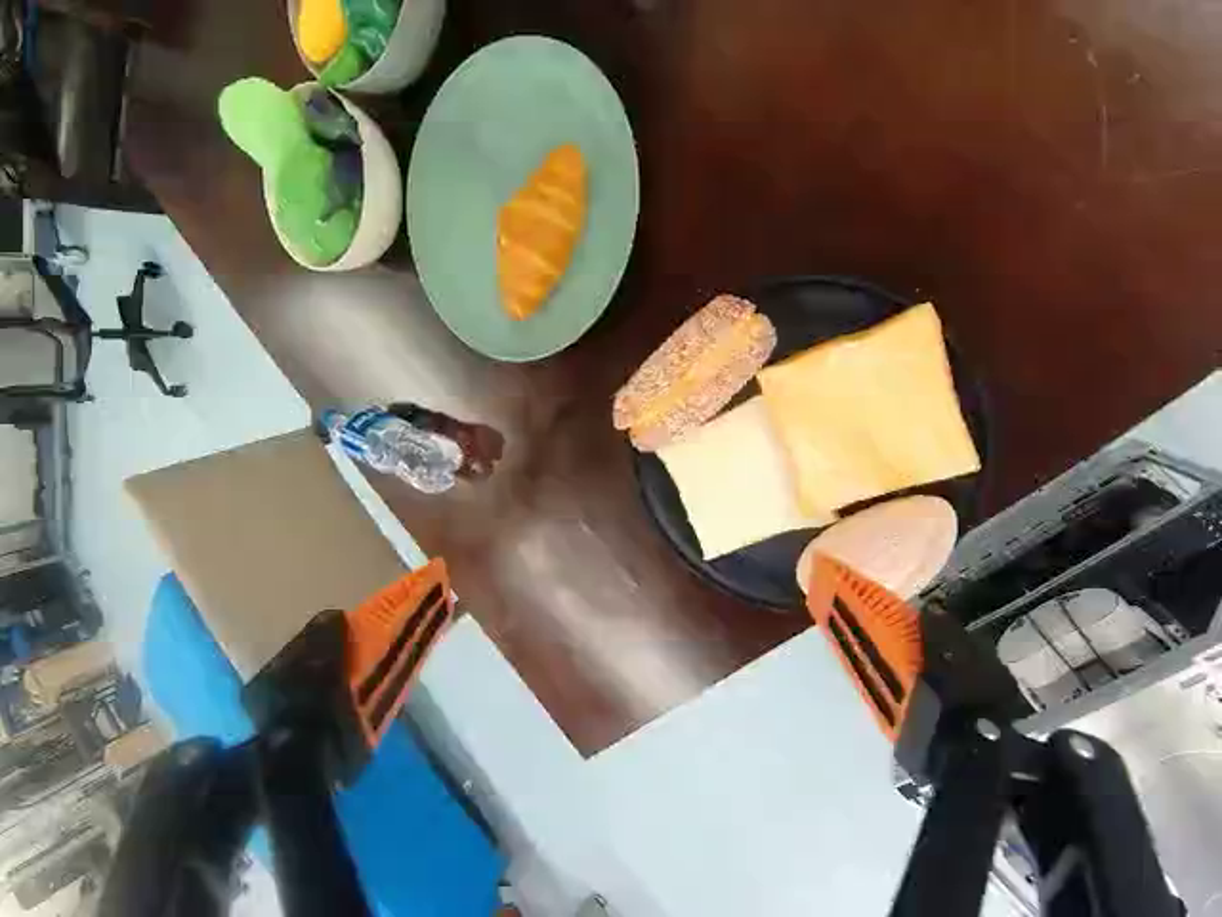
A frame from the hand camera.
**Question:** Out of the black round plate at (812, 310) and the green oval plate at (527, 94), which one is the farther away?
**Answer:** Between the black round plate at (812, 310) and the green oval plate at (527, 94), the more distant from the lens is the green oval plate.

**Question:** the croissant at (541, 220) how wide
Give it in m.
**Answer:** The real width of the croissant at (541, 220) is roughly 0.064 m.

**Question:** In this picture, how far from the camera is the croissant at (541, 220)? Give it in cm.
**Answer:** Relative to the camera, the croissant at (541, 220) sits at a depth of 36.8 cm.

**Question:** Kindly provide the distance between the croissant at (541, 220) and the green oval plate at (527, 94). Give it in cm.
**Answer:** The vector from the croissant at (541, 220) to the green oval plate at (527, 94) has a length of 11.8 cm.

